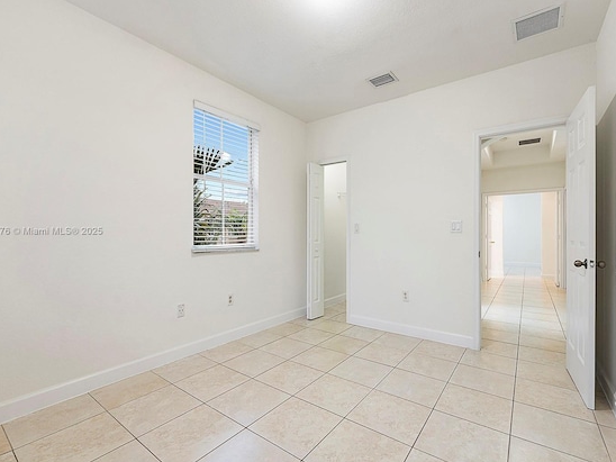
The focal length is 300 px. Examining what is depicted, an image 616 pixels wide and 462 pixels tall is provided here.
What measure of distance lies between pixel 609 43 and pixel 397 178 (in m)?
1.91

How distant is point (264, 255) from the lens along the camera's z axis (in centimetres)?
369

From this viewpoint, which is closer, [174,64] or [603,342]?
[603,342]

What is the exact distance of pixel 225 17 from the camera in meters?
2.24

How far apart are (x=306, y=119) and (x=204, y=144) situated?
1667 mm

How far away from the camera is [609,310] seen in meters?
2.00

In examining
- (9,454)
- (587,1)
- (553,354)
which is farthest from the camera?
(553,354)

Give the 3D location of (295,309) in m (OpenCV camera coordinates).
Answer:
(-0.17, 1.07, 4.10)

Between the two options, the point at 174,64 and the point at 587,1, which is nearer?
the point at 587,1

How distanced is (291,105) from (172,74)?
1.43 metres

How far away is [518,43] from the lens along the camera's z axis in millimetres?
2413

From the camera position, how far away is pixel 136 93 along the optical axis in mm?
2528

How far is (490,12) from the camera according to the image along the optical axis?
2106 millimetres

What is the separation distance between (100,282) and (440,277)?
3.07 m

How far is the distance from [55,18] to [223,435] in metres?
2.90

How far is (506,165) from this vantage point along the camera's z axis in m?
6.24

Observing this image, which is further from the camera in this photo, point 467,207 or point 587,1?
point 467,207

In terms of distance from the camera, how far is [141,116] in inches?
101

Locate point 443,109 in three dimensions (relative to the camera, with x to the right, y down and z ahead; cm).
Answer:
(144, -128, 313)

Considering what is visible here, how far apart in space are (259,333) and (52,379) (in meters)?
1.84

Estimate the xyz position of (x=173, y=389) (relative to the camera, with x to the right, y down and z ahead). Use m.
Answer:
(-0.98, 1.17, 2.26)

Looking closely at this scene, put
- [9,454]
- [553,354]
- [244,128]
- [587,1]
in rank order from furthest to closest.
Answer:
1. [244,128]
2. [553,354]
3. [587,1]
4. [9,454]

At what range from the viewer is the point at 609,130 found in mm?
1971
